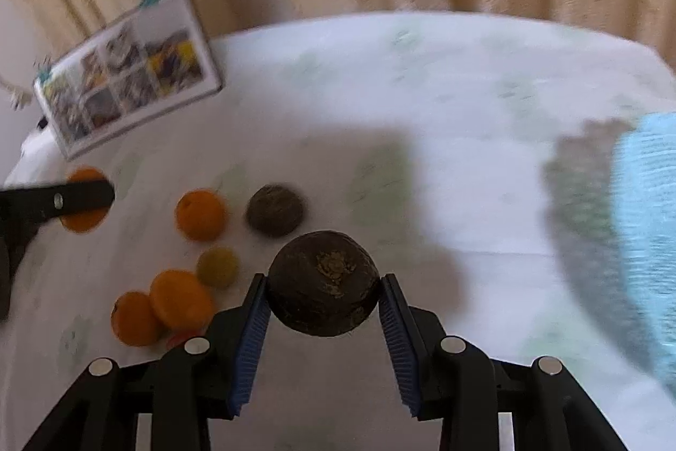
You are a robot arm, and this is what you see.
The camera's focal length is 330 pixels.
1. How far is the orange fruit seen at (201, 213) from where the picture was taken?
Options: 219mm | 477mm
219mm
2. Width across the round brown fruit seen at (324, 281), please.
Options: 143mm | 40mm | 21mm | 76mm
40mm
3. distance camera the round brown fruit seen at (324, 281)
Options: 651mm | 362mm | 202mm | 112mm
112mm
